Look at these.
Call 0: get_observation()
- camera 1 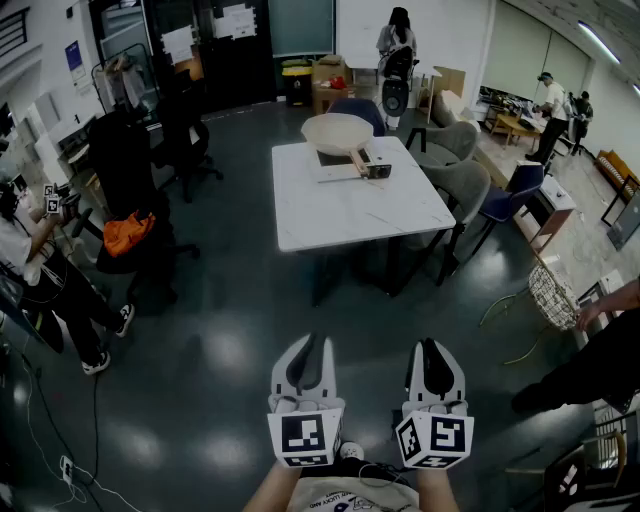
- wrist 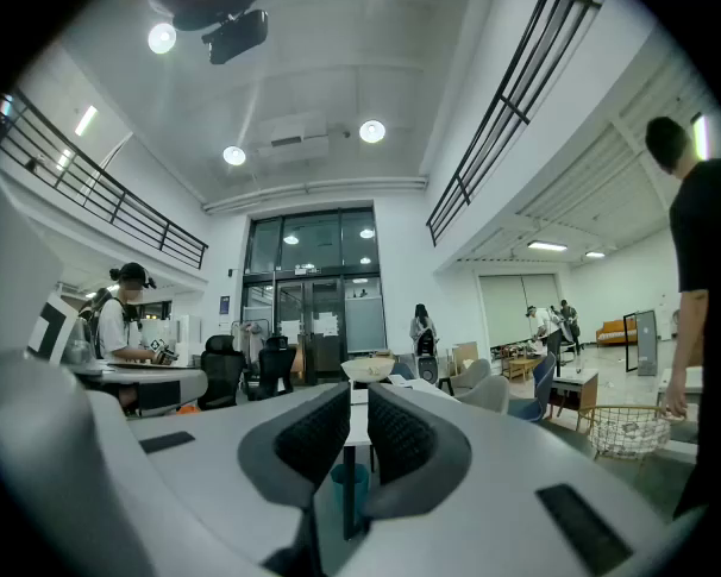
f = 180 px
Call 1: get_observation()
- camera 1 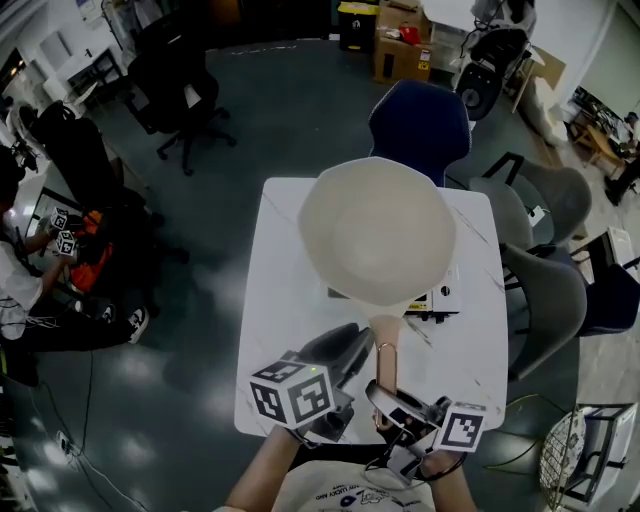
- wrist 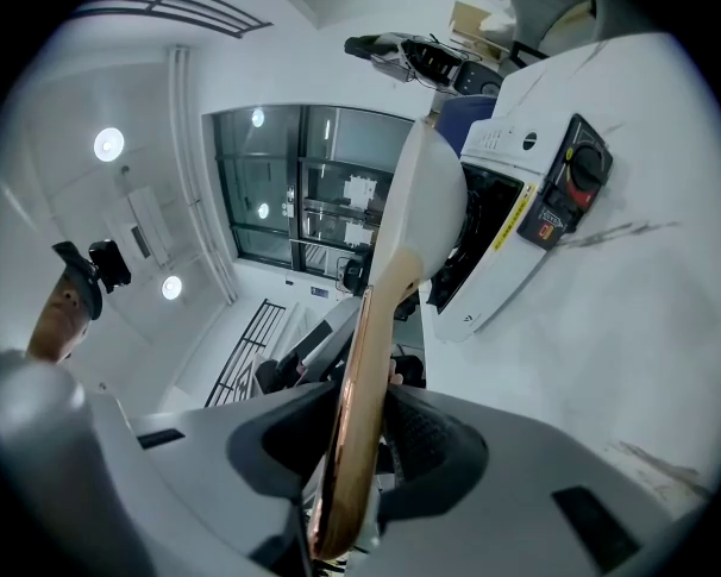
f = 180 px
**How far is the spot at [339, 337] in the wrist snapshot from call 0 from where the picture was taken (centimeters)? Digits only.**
379

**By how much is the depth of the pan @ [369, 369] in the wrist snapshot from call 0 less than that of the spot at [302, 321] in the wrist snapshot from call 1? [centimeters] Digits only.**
415

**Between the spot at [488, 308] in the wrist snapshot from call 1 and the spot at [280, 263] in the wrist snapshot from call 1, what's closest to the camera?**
spot at [488, 308] in the wrist snapshot from call 1

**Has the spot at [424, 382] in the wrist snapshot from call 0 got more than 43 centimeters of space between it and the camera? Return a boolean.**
True

